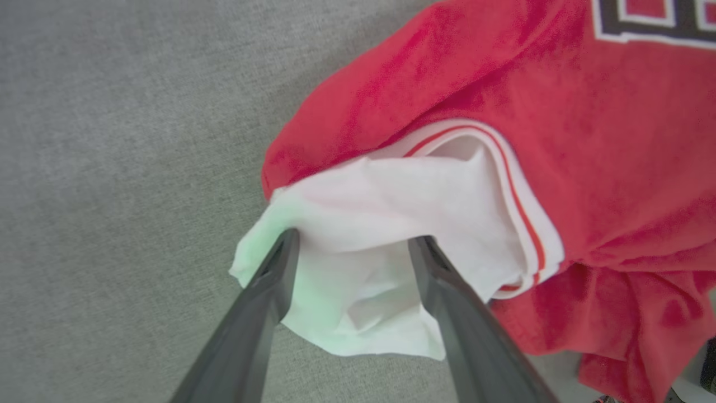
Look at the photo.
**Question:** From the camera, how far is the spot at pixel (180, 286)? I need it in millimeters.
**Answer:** Roughly 146 mm.

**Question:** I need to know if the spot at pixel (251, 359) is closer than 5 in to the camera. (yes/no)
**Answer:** Yes.

